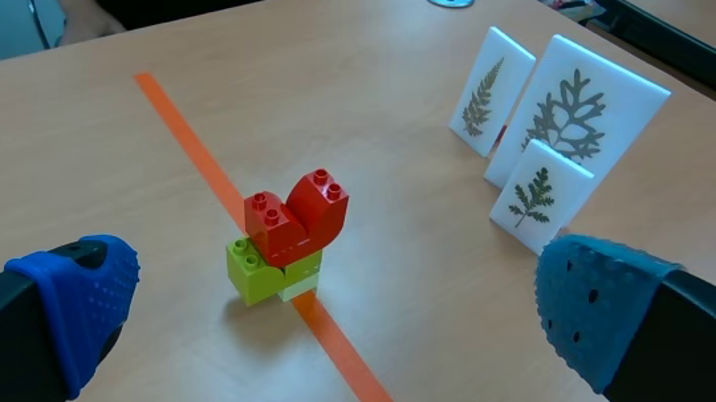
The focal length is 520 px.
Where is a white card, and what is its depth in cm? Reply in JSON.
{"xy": [501, 68], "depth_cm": 48.1}
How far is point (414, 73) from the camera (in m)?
0.622
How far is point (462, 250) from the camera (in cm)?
45.2
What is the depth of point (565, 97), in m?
0.417
